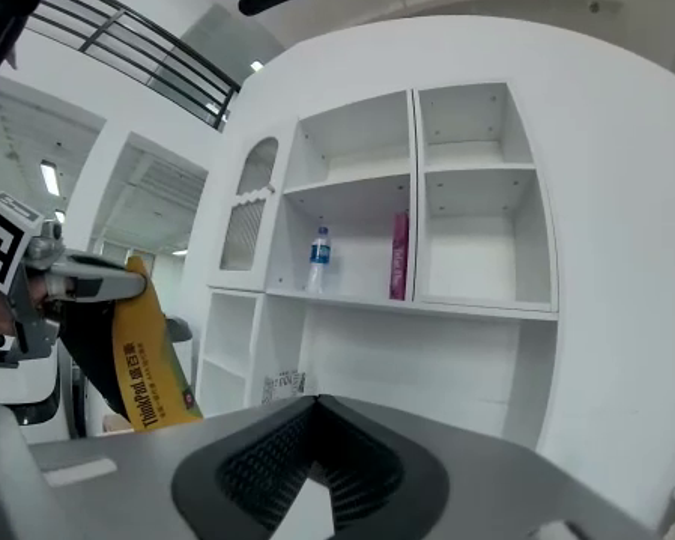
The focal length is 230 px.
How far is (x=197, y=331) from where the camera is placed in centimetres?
131.4

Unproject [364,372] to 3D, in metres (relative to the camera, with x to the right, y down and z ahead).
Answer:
(0.095, 0.346, 0.725)

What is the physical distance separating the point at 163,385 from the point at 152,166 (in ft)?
8.818

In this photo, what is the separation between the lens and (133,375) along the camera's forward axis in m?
0.177

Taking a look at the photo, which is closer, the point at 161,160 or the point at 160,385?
the point at 160,385

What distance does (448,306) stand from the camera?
16.72 inches

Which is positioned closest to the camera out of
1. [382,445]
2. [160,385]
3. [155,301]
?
[382,445]

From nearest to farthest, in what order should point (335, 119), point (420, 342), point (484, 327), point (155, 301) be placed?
point (155, 301), point (484, 327), point (420, 342), point (335, 119)

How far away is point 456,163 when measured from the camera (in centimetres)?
72.3

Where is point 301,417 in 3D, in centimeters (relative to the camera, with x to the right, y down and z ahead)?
(-1.6, 6.5, 8.8)

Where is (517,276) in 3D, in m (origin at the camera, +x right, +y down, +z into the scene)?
(0.507, 0.009, 0.550)

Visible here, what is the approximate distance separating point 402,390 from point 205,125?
2554 mm

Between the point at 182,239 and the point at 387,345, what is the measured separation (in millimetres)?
4737

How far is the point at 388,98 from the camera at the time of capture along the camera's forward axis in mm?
626

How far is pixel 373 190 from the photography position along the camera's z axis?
622 mm

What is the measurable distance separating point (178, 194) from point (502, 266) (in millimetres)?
3225

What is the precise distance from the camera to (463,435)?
0.064 meters

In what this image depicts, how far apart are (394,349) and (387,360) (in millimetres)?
43

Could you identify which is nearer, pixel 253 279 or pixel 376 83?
pixel 253 279

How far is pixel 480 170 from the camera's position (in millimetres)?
458

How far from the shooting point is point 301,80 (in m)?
1.366

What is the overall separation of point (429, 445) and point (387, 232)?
74.7 centimetres
